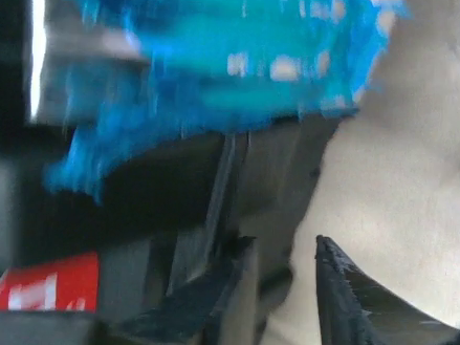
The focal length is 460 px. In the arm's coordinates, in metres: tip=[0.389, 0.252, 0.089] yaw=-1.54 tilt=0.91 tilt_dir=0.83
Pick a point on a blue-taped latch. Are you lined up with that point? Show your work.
Blue-taped latch: pixel (215, 27)
Spot straight below the gripper: (397, 200)
Offset right in the picture ≈ 0.020 m, after correcting for the viewing angle (in raw pixels, the point is left of the landing spot)
Offset up in the picture ≈ 0.066 m
Picture right, in the arm's axes = (cos(yaw), sin(yaw)) = (cos(-1.54), sin(-1.54)) = (0.031, -1.000)
Picture up, in the arm's axes = (-sin(yaw), cos(yaw)) = (1.000, 0.031)
Move = offset right * picture right + offset up * picture up = 0.020 * (0.031, -1.000) + 0.066 * (1.000, 0.031) = (0.067, -0.018) m
Target = tip + move = (0.389, 0.252) + (0.067, -0.018) = (0.456, 0.234) m
Distance to move = sqrt(0.067^2 + (-0.018)^2) = 0.069 m
Lined up (within 0.02 m)? 0.069 >= 0.02, so no
